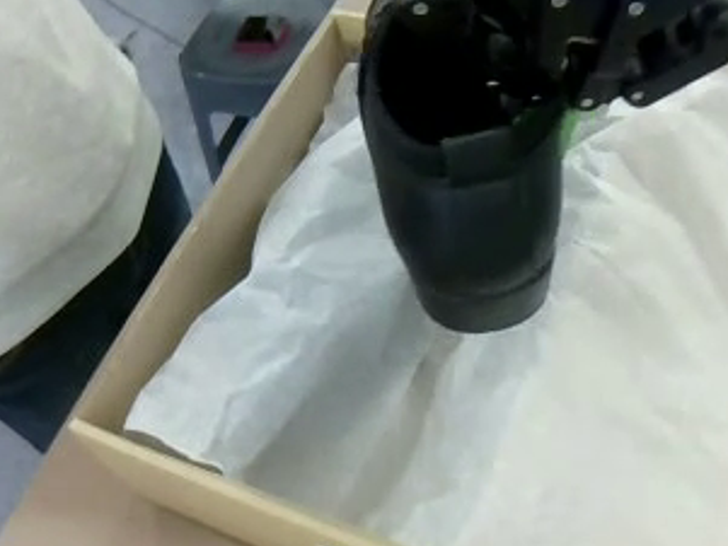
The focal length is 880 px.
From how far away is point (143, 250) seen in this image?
0.81 meters

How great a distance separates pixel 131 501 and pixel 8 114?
29.3cm

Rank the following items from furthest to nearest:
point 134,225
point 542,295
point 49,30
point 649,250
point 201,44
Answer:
point 201,44 → point 134,225 → point 49,30 → point 649,250 → point 542,295

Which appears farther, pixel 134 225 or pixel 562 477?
pixel 134 225

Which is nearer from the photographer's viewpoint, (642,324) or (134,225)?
(642,324)

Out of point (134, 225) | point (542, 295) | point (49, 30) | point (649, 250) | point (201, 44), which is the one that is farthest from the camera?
point (201, 44)

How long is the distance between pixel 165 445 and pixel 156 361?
0.07 meters

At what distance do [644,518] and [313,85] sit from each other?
0.35 metres

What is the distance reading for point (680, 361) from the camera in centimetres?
44.6

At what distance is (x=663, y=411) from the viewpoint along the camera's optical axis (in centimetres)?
43.1

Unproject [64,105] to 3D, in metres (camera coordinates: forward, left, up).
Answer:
(0.643, 0.229, 0.132)

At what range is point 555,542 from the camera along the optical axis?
1.258ft

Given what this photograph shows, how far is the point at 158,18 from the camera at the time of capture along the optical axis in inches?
89.06

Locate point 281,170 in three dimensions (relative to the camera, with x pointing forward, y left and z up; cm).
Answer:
(57.4, 5.4, 6.8)

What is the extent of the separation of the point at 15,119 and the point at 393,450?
0.36 metres

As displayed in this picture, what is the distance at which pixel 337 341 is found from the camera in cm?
46.4

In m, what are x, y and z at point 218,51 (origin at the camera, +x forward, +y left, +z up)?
(1.516, 0.254, 0.395)

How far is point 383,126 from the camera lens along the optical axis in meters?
0.32

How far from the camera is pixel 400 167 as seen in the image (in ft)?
1.03

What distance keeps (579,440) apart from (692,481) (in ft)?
0.25

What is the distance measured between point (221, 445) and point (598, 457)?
0.602 feet

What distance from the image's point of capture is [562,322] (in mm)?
426
